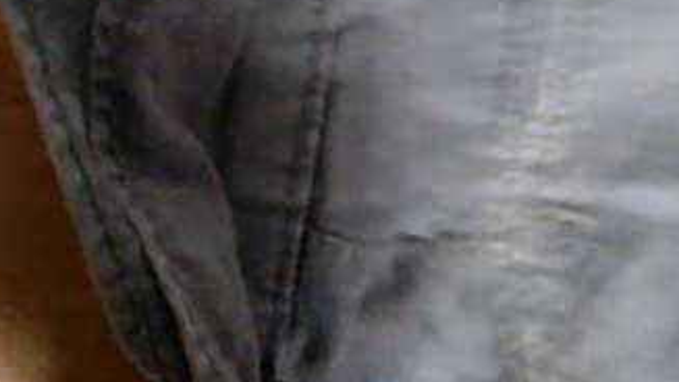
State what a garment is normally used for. It is worn to cover the body.
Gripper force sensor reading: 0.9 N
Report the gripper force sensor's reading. The gripper force sensor reads 0.9 N.
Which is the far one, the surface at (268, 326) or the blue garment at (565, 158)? The blue garment at (565, 158).
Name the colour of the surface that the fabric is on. Brown
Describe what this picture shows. A blurry close-up shows grey-blue fabric with seams and folds, lying over a brown surface.
